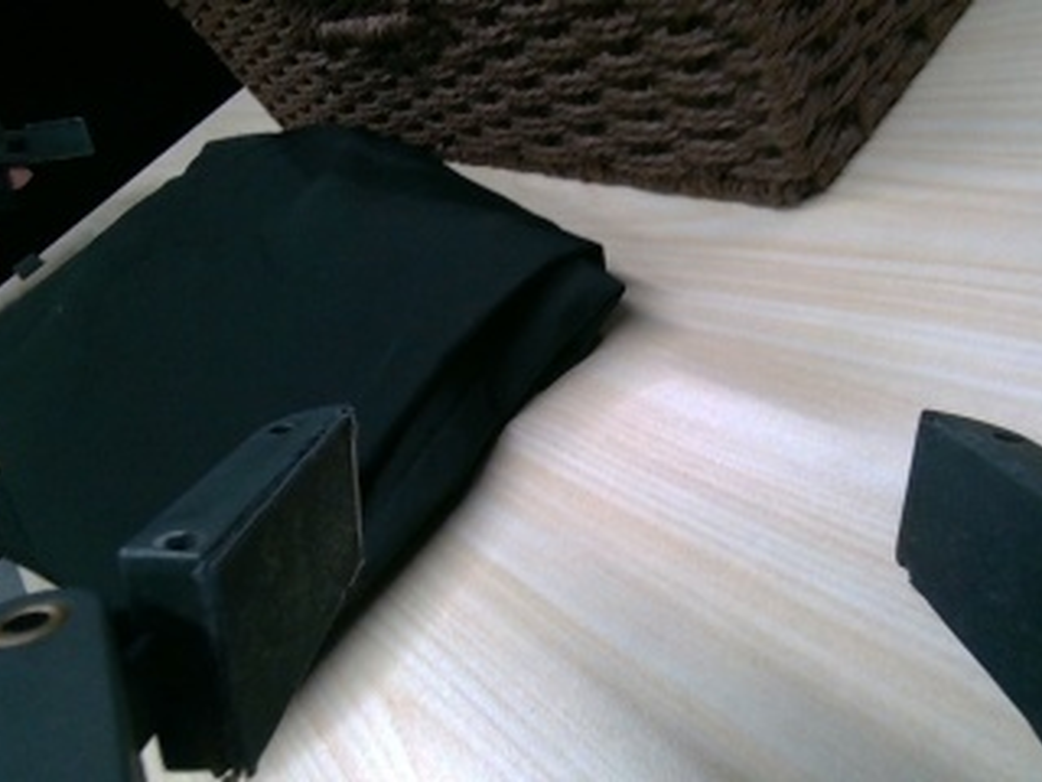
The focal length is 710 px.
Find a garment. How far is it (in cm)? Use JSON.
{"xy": [317, 278], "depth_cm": 24.1}
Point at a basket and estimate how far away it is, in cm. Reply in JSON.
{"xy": [711, 99], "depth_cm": 19.6}
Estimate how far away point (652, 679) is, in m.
0.14
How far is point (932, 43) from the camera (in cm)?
22.5
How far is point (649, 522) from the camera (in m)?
0.16
